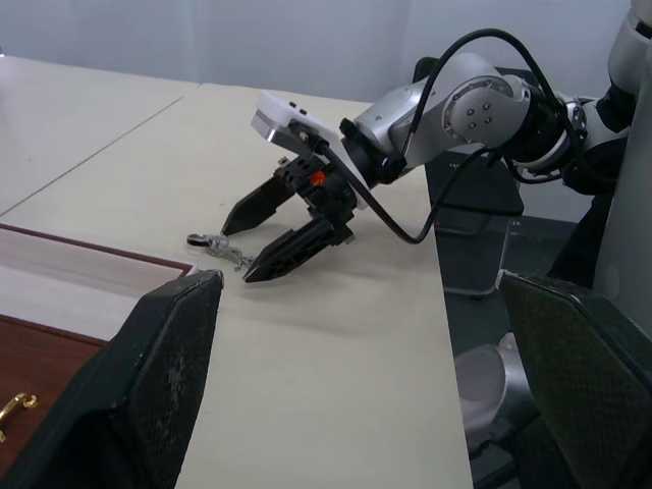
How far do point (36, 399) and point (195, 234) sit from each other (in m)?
0.200

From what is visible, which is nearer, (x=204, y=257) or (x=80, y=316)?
(x=80, y=316)

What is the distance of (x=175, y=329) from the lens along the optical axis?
7.1cm

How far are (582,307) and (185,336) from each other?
2.86 inches

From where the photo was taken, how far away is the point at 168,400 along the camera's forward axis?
0.219 ft

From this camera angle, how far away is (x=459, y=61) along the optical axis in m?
0.300

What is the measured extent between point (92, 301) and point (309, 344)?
5.43 inches

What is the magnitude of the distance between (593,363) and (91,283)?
0.892 feet

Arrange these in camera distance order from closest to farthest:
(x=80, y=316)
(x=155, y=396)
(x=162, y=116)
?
1. (x=155, y=396)
2. (x=80, y=316)
3. (x=162, y=116)

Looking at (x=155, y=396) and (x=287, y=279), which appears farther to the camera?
(x=287, y=279)

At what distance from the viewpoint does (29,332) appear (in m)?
0.187

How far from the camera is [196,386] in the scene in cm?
8.0

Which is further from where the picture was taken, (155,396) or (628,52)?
(628,52)

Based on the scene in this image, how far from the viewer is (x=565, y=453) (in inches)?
3.03

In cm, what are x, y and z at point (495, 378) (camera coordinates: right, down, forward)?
(16.1, 13.3, 38.5)

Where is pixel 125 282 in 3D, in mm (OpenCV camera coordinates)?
(-127, 27, 254)

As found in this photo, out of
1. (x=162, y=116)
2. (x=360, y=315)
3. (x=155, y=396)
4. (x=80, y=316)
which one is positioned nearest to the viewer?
(x=155, y=396)

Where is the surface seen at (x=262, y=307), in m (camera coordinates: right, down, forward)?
(-0.047, 0.049, 0.295)

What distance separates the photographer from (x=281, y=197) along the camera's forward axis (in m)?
0.350

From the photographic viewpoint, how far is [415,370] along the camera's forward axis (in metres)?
0.264

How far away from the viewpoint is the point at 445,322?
0.987ft

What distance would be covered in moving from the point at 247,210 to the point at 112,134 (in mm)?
290
